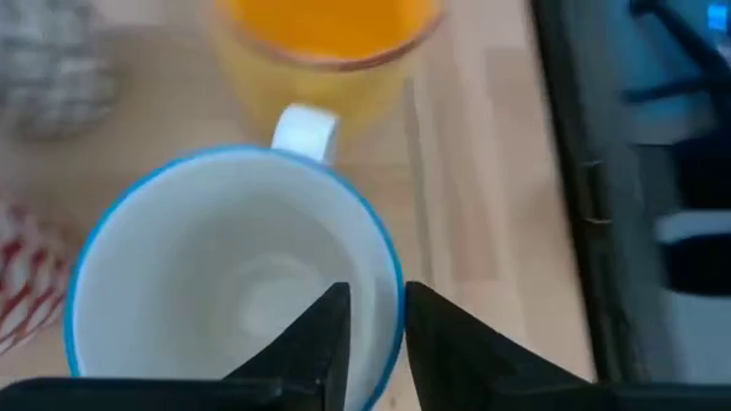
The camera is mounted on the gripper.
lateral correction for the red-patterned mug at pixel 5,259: 11.9 cm left
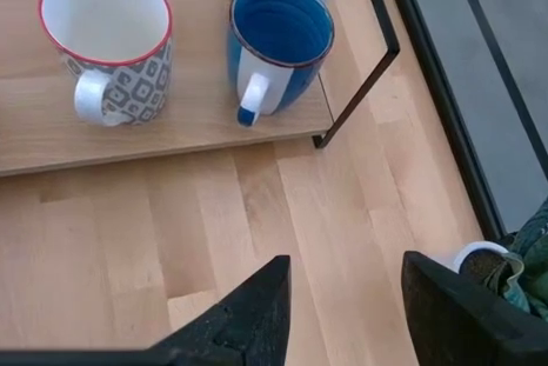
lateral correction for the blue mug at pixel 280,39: 3.8 cm left
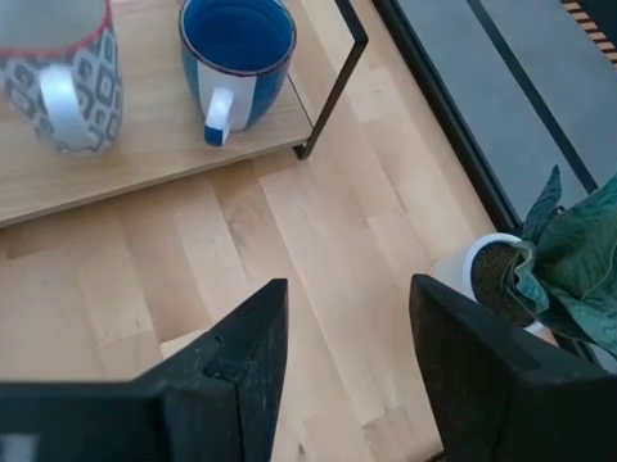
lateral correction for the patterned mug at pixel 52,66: 16.1 cm left
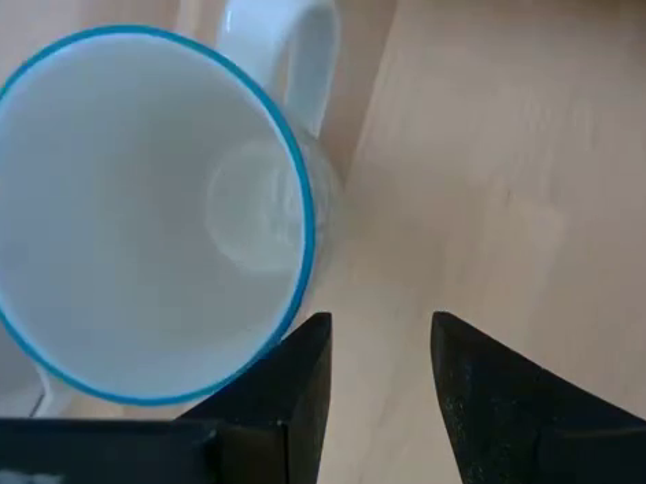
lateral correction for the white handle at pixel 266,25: 2.7 cm left
